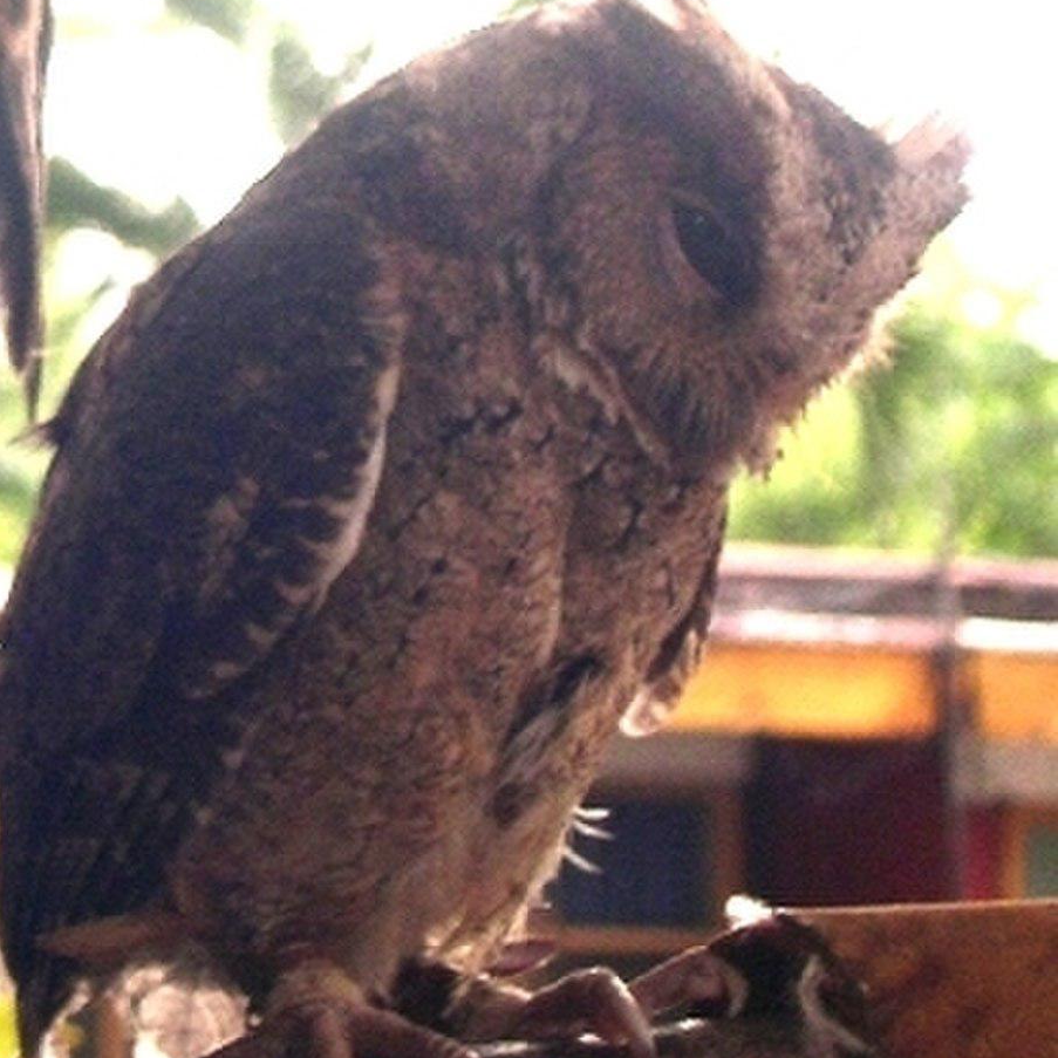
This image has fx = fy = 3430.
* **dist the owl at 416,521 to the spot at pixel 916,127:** 4.4 inches.
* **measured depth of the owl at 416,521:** 21.5 inches.
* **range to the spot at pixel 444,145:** 22.1 inches.
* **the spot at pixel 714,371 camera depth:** 21.8 inches.
